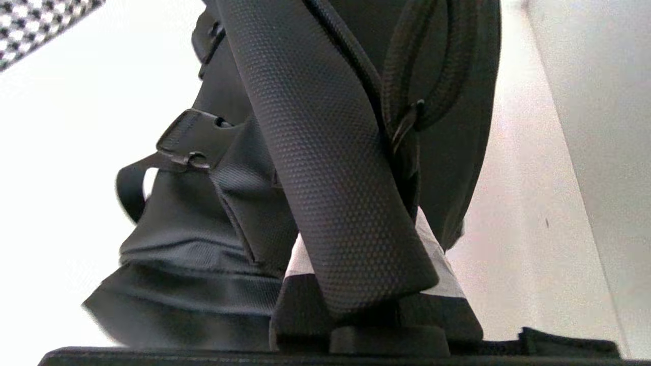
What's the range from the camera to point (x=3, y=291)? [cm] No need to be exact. 25
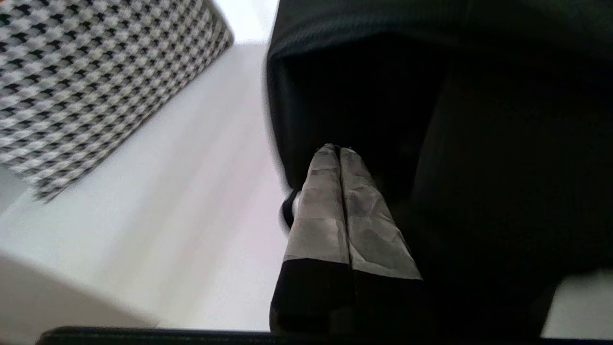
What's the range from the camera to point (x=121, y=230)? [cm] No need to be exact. 39
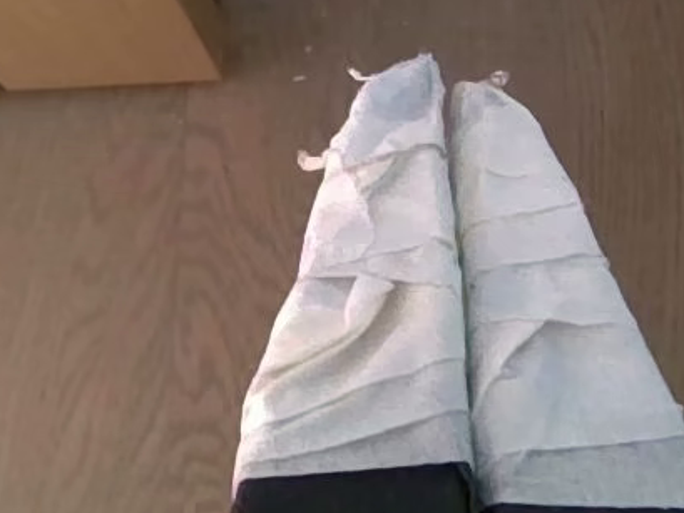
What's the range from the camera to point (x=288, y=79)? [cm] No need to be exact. 77
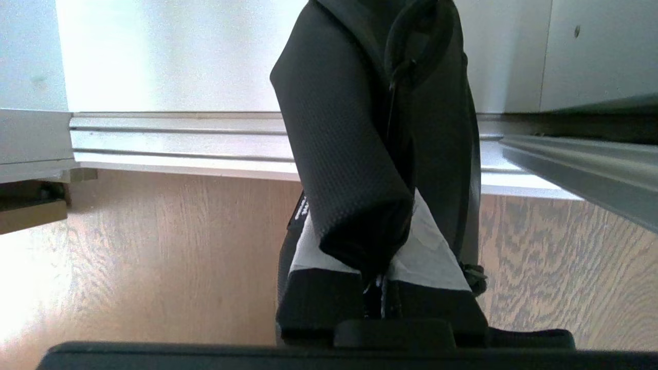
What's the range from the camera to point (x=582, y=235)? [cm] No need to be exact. 51
